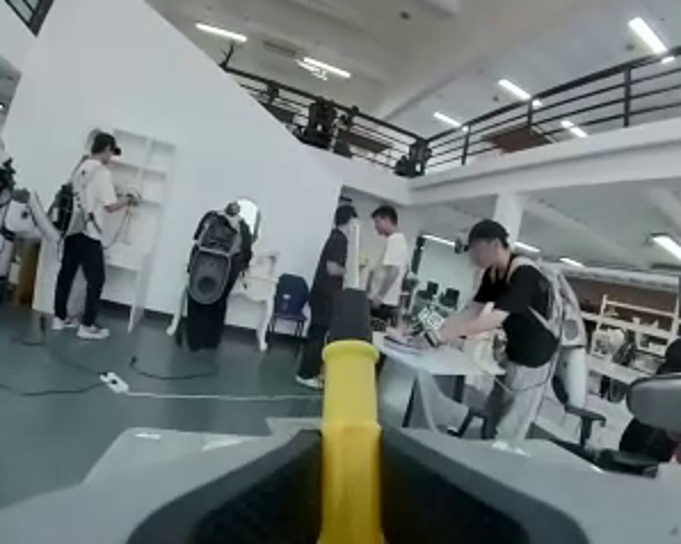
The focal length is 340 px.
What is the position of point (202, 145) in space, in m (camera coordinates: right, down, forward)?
(-1.524, -1.390, 3.520)

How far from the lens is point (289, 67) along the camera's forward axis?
798.3 cm

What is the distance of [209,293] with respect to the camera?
2.770 metres

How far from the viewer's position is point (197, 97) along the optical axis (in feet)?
11.186

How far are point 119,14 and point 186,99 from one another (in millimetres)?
1330

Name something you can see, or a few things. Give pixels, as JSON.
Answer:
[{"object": "yellow handle", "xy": [348, 510]}]

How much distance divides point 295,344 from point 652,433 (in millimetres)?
3537

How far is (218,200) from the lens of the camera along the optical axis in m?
3.679

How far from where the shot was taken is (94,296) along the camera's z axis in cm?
268.8

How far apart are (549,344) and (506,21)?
5528mm

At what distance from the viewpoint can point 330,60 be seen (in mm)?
7604

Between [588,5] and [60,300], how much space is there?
7121 millimetres

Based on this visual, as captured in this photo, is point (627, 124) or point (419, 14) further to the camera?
point (419, 14)

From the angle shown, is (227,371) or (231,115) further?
(231,115)

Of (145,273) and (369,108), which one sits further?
(369,108)

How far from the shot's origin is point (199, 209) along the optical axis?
3619mm

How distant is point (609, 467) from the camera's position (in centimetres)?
116.8

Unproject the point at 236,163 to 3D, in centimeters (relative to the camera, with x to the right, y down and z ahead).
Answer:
(-117.3, -122.0, 369.7)
